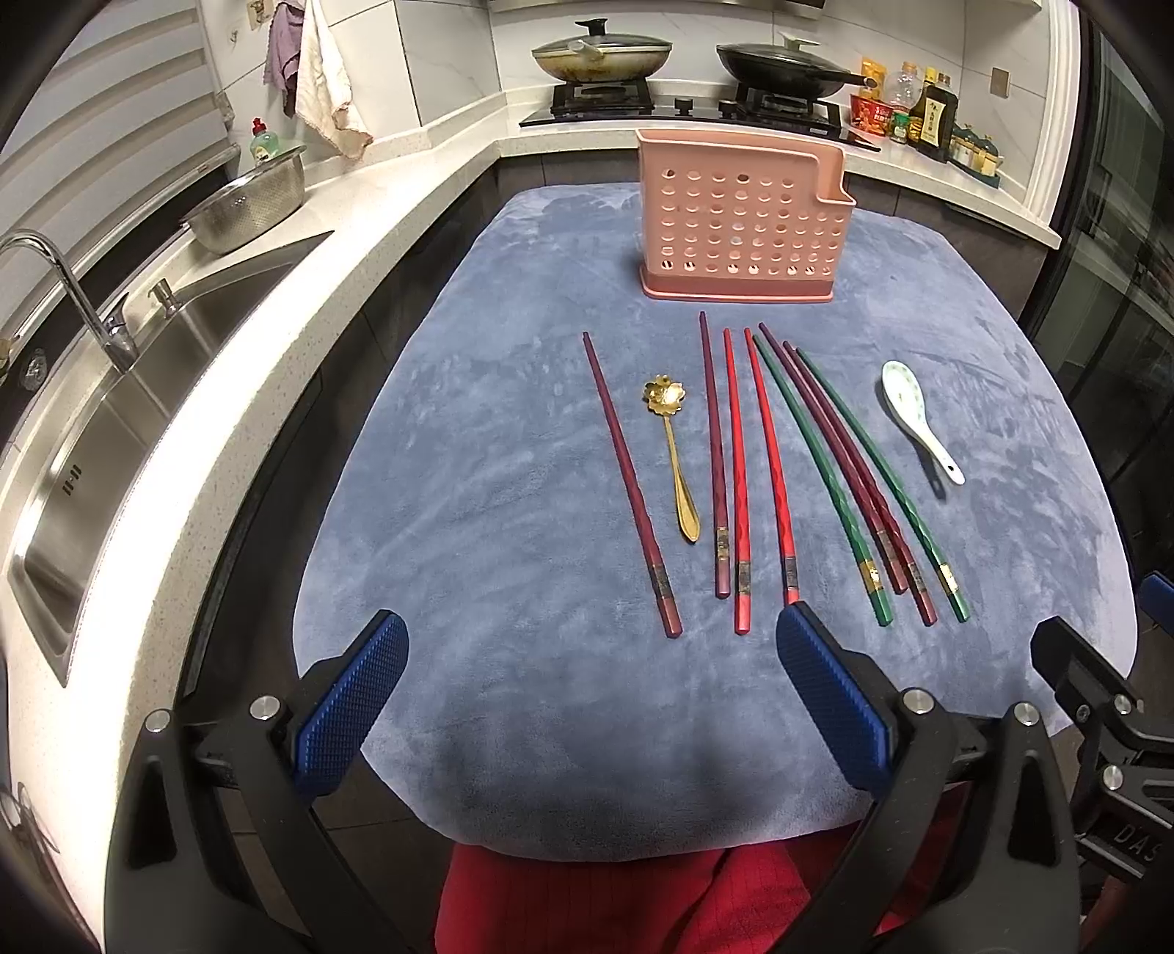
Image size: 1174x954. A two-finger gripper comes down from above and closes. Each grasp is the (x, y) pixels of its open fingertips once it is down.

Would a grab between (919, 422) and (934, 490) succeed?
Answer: No

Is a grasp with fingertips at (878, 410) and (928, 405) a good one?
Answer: Yes

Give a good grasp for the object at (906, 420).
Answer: [[886, 426], [936, 418]]

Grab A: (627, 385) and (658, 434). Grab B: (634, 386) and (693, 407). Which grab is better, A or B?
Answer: B

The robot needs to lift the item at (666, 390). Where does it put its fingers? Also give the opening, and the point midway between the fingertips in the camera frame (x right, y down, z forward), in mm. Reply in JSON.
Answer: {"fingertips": [[630, 396], [700, 399]], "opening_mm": 49, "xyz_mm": [53, -54, 306]}

